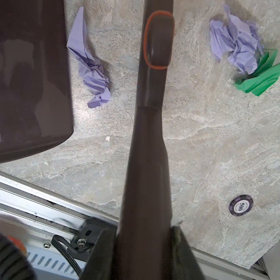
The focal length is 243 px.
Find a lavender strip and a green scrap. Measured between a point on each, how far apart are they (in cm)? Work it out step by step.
Lavender strip: pixel (88, 58), depth ≈ 26.0 cm
Green scrap: pixel (264, 75), depth ≈ 27.5 cm
Difference in the image plane ≈ 19.7 cm
Depth difference = 27.5 - 26.0 = 1.5 cm
Distance = √(difference in the image plane² + depth difference²) = √(19.7² + 1.5²) = 19.8 cm
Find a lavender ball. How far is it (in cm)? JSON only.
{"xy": [236, 46], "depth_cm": 26.1}
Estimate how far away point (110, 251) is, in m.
0.080
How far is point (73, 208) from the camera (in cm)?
33.7
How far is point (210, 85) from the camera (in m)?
0.297
